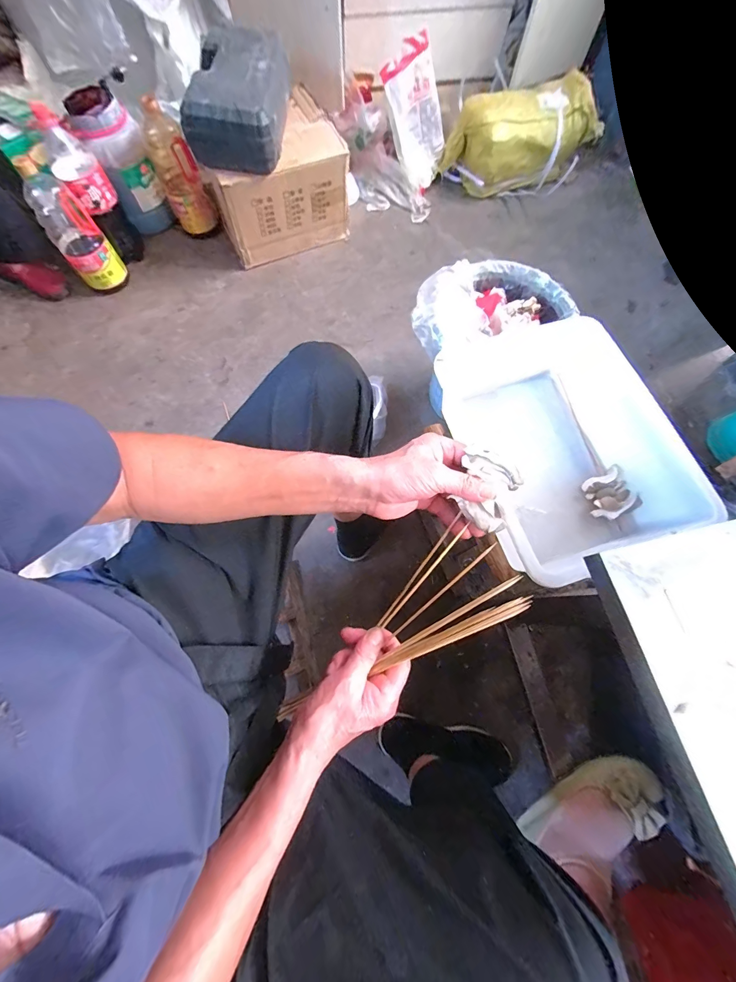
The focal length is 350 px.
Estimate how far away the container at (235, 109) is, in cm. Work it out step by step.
Endpoints: (236, 24), (236, 173)
Actual size ~ 32.6 cm
Size in the image = 173 - 24 = 149 px
Depth = focal length * actual size / size in the image = 350 * 32.6 / 149 = 76.6 cm
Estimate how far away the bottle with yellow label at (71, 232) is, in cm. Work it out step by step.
Endpoints: (16, 157), (119, 290)
Actual size ~ 39.7 cm
Size in the image = sqrt((119 - 16)**2 + (290 - 157)**2) = 168 px
Depth = focal length * actual size / size in the image = 350 * 39.7 / 168 = 82.7 cm
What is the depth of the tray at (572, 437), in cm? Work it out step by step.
Endpoints: (482, 341), (588, 578)
Actual size ~ 42.4 cm
Size in the image = sqrt((588 - 482)**2 + (578 - 341)**2) = 260 px
Depth = focal length * actual size / size in the image = 350 * 42.4 / 260 = 57.1 cm
